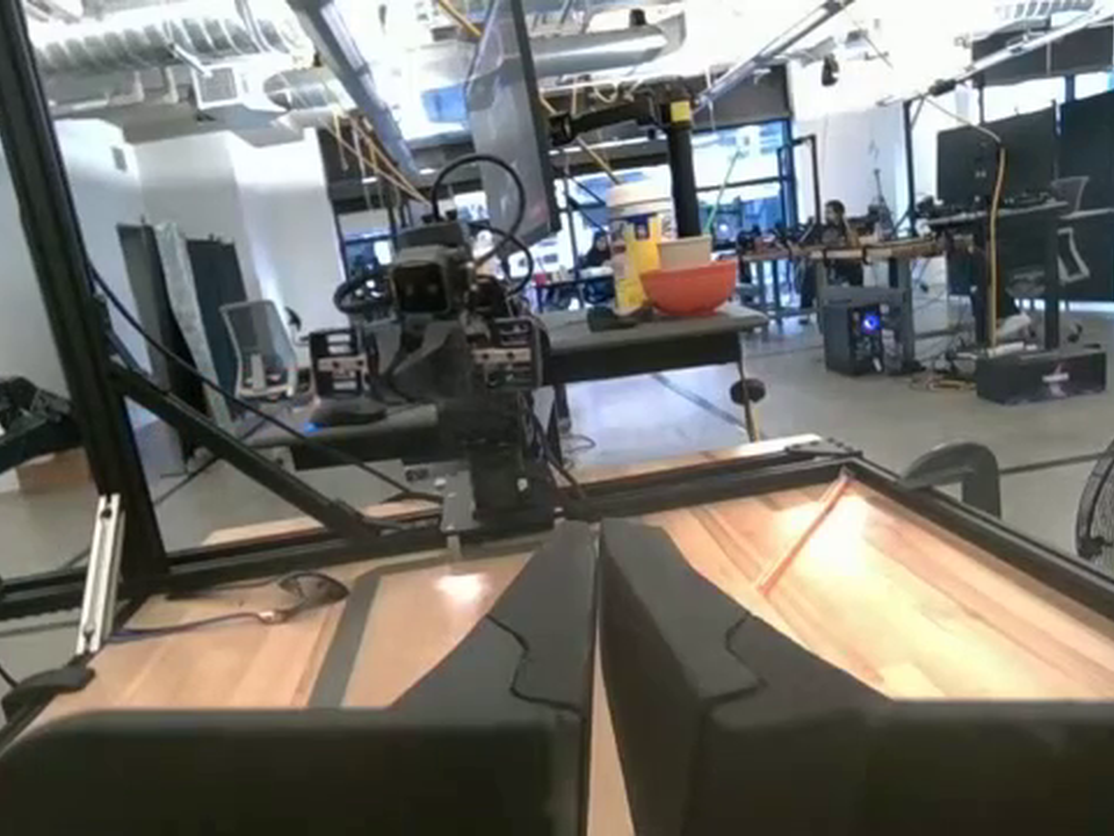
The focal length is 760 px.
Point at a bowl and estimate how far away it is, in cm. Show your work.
Pixel: (688, 291)
Endpoints: (648, 296), (736, 285)
Apparent size = sqrt((736 - 648)**2 + (296 - 285)**2) = 89 px
Actual size ~ 12.7 cm
Distance = focal length * actual size / apparent size = 760 * 12.7 / 89 = 108.4 cm
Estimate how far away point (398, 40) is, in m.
4.682
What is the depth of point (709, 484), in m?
0.782
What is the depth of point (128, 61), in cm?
411.4
